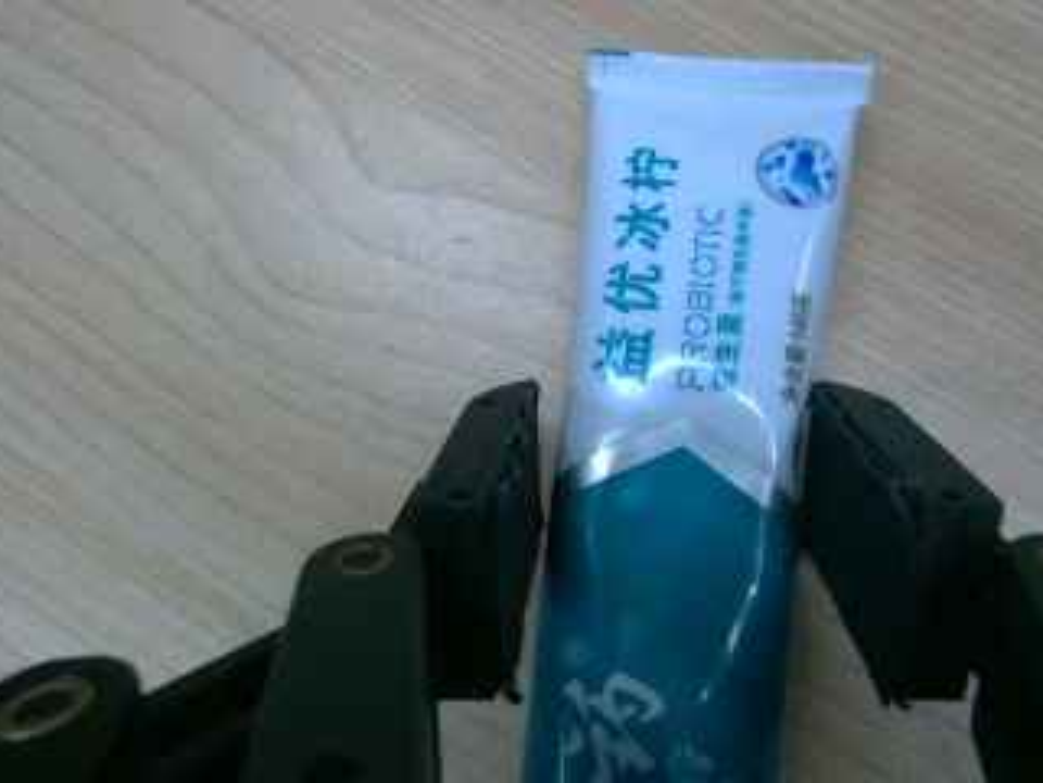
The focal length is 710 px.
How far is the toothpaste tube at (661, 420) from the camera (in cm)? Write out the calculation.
Physical size ~ 3.2 cm
Edge pixels: (565, 411), (799, 433)
Size in pixels = sqrt((799 - 565)**2 + (433 - 411)**2) = 235 px
Distance from the camera = focal length * physical size / size in pixels = 710 * 3.2 / 235 = 9.7 cm
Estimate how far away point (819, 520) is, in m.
0.088
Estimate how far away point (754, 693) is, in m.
0.079
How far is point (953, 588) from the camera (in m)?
0.068
